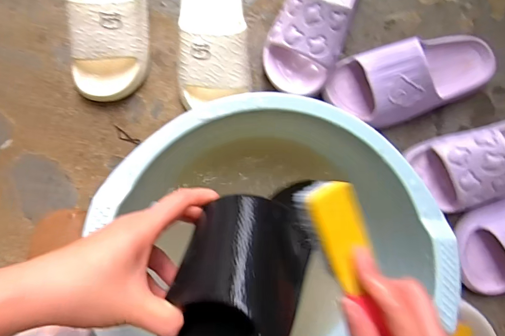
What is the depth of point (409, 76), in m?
0.470
